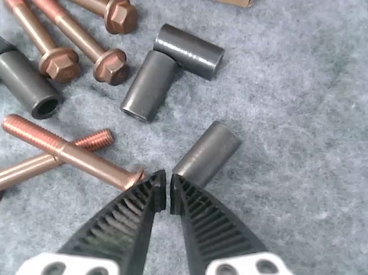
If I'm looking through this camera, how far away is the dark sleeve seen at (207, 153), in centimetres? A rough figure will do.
13 cm.

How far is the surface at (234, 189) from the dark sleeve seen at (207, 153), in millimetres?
27 mm.

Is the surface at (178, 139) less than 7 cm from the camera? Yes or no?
No.

